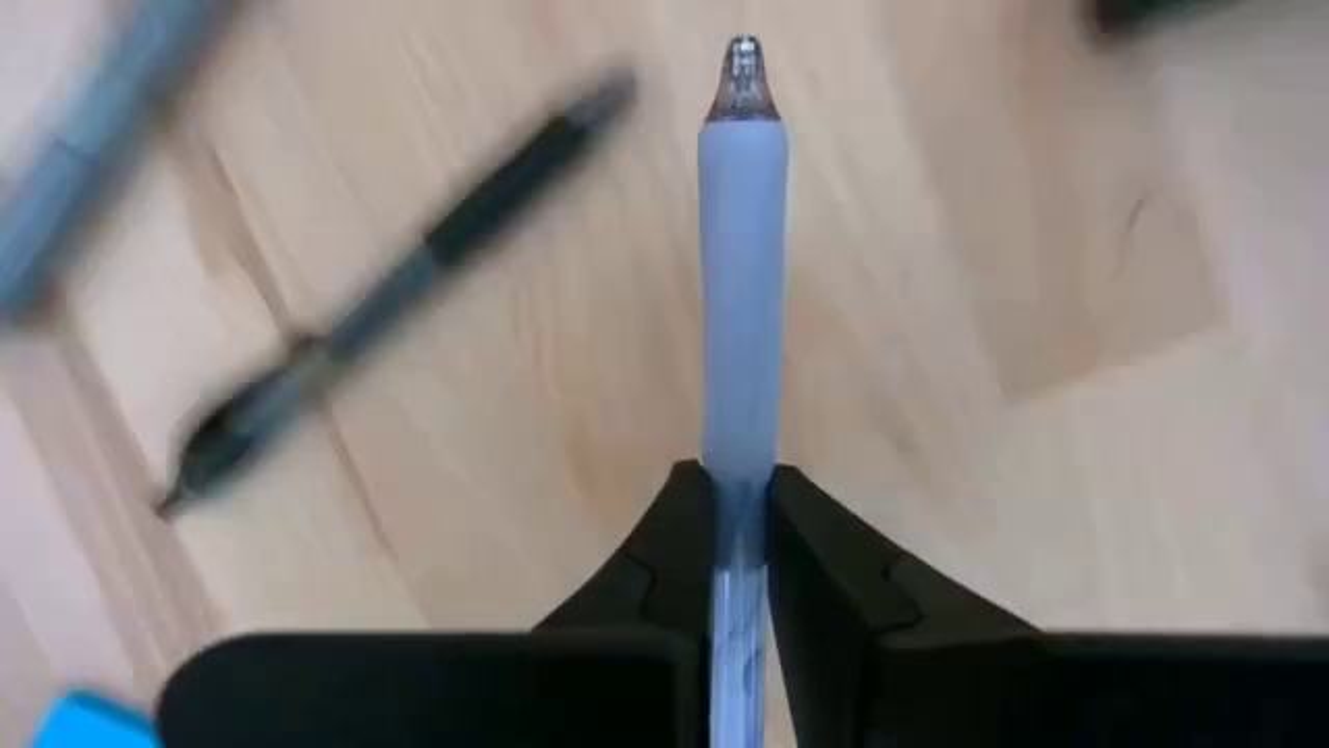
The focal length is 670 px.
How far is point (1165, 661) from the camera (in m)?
0.03
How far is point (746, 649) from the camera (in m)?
0.10
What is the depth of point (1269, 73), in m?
0.13
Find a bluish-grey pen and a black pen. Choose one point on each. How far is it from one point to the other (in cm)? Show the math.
Bluish-grey pen: at (154, 50), depth ≈ 13.9 cm
Black pen: at (246, 422), depth ≈ 14.9 cm
Offset across the image ≈ 7.9 cm
Depth offset = 14.9 - 13.9 = 1.0 cm
Distance = sqrt(offset across the image^2 + depth offset^2) = sqrt(7.9^2 + 1.0^2) = 8.0 cm
